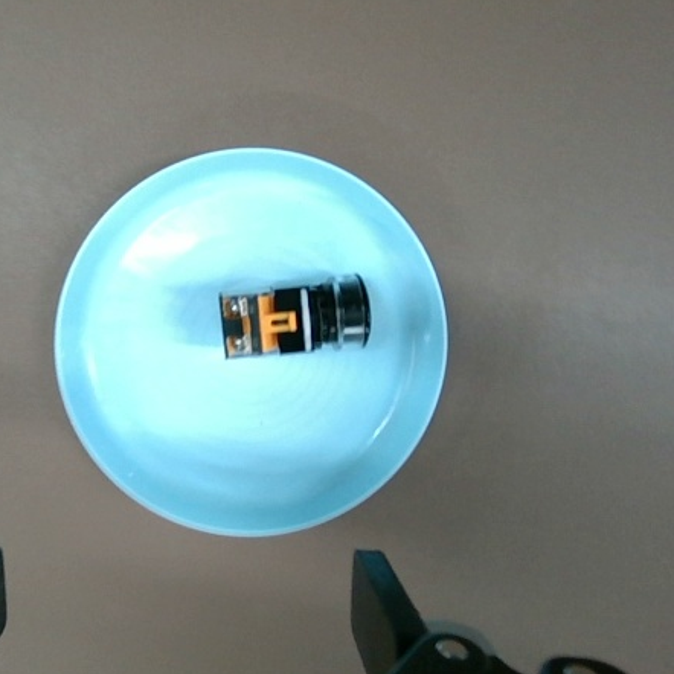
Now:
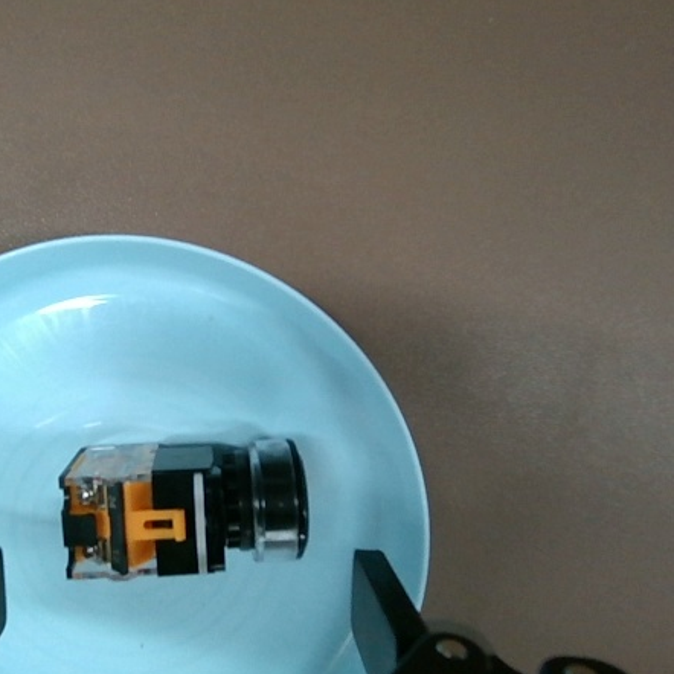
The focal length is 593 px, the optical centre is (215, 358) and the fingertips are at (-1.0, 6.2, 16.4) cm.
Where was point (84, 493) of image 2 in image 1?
[233, 306]
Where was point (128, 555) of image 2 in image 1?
[262, 342]
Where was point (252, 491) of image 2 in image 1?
[335, 303]
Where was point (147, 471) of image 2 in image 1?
[270, 291]
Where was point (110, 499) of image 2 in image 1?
[250, 308]
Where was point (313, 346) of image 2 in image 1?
[368, 215]
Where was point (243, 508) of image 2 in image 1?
[330, 313]
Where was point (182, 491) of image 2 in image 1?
[293, 300]
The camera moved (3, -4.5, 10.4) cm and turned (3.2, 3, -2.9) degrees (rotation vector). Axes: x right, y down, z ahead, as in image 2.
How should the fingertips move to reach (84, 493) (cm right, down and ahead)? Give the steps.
Match in image 1: (233, 306)
Lens distortion: small
Without the rotation = (233, 306) rotated by (-3.2, -3, 2.9) degrees = (204, 339)
Shift in y = 339 - 493 = -154 px
Pixels from centre = 339 - 358 = -19 px
Depth = (focal length × move down - pixels from centre × move ahead) / shift = (593 × (-4.5) - (-19) × 10.4) / (-154) = (-2668.5 - (-197.6)) / (-154) = -2470.9 / (-154) = 16.0 cm
Right of the camera = (x - centre x) × depth / focal length = (84 - 215) × 16.0 / 593 = -3.5 cm
Down from the camera = (y - centre y) × depth / focal length = (493 - 358) × 16.0 / 593 = 3.6 cm
Offset = (right, down, depth) - fingertips = (-3.5, 3.6, 16.0) - (-1.0, 6.2, 16.4) = (-2.5, -2.6, -0.4) cm
Would closing now pinch that exact spot? no
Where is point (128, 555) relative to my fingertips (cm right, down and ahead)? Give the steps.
Match in image 1: (262, 342)
Lens distortion: small
Without the rotation = (262, 342) rotated by (-3.2, -3, 2.9) degrees = (231, 377)
Shift in y = 377 - 555 = -178 px
Pixels from centre = 377 - 358 = 19 px
Depth = (focal length × move down - pixels from centre × move ahead) / shift = (593 × (-4.5) - 19 × 10.4) / (-178) = (-2668.5 - 197.6) / (-178) = -2866.1 / (-178) = 16.1 cm
Right of the camera = (x - centre x) × depth / focal length = (128 - 215) × 16.1 / 593 = -2.4 cm
Down from the camera = (y - centre y) × depth / focal length = (555 - 358) × 16.1 / 593 = 5.3 cm
Offset = (right, down, depth) - fingertips = (-2.4, 5.3, 16.1) - (-1.0, 6.2, 16.4) = (-1.4, -0.9, -0.3) cm
Would closing now pinch that exact spot? yes
